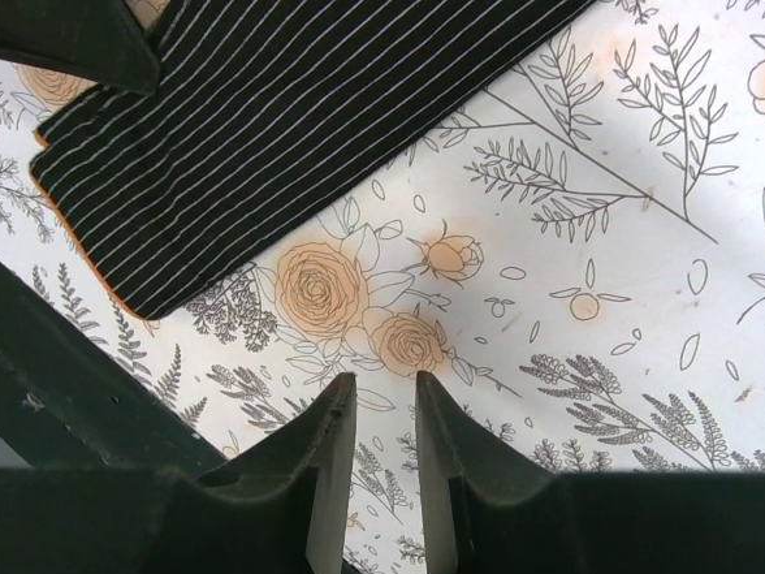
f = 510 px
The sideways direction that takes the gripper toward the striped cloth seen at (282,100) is left.
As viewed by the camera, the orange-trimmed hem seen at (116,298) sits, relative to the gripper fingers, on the left.
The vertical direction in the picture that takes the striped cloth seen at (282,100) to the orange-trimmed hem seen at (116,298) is down.
